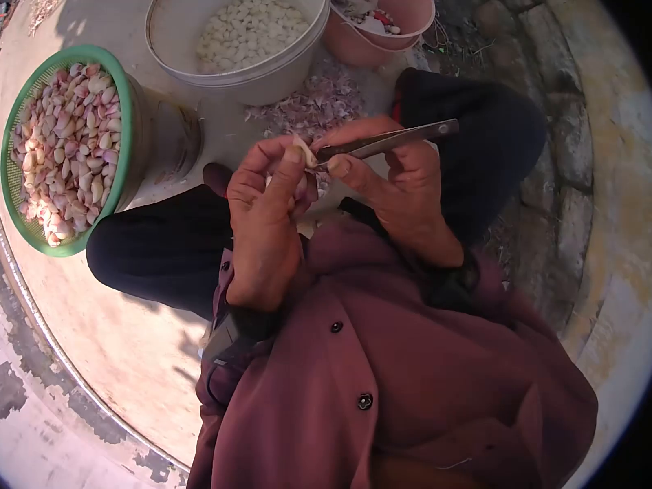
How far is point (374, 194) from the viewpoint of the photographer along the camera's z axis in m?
0.181

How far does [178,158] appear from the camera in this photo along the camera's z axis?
0.491m

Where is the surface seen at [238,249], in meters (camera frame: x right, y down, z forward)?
(-0.071, 0.005, 0.197)

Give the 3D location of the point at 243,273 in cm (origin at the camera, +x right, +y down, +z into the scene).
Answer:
(-6.8, 2.5, 19.8)

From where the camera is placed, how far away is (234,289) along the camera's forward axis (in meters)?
0.209

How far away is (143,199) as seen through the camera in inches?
24.52

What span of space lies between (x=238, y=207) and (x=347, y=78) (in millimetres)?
583

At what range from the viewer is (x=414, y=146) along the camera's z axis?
160mm

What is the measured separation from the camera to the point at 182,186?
642mm

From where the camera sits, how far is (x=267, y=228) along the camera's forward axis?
0.599 feet

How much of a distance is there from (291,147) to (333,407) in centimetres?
20.0

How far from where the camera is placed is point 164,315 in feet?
2.671

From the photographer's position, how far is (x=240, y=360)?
241mm

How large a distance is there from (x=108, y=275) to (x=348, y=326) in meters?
0.325

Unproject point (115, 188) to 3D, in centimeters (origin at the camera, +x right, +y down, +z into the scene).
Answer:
(-29.3, -7.6, 25.2)
